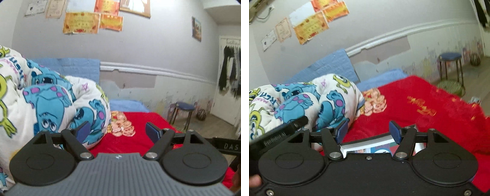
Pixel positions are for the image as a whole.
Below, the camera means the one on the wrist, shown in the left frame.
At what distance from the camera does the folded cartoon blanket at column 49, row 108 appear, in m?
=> 0.318 metres.
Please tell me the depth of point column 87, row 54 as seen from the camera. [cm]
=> 110.0 centimetres.
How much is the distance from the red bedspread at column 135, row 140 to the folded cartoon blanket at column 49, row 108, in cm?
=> 43.7 centimetres.
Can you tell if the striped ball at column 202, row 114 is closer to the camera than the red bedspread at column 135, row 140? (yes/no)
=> No.
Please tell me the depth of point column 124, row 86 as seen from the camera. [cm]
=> 131.6 centimetres.
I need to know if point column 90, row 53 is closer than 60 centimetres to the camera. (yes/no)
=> No.
